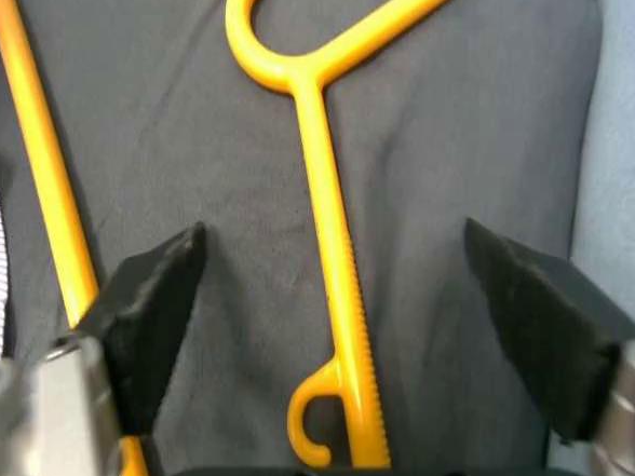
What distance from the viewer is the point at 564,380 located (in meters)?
0.083

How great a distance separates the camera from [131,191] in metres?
0.136

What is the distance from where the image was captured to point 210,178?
5.43 inches

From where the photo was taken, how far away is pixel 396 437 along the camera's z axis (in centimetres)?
11.9

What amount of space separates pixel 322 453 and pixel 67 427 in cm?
7.7

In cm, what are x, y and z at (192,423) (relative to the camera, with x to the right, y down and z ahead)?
(-4.3, 4.9, 12.0)

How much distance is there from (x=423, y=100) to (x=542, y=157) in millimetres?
50

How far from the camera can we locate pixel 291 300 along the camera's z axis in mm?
126

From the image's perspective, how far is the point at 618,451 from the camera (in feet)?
0.234

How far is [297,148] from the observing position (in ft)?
0.464

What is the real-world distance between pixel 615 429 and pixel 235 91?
0.469 feet

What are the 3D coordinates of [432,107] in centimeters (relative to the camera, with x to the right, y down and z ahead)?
(4.7, -4.0, 14.6)

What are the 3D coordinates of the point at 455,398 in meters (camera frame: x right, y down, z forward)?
(0.047, 0.041, 0.121)

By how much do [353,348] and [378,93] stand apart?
8.0cm

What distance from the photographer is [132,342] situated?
75mm

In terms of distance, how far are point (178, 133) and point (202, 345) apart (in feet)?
0.217

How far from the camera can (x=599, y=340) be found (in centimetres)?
7.4

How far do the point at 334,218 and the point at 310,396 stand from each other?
4.6 cm
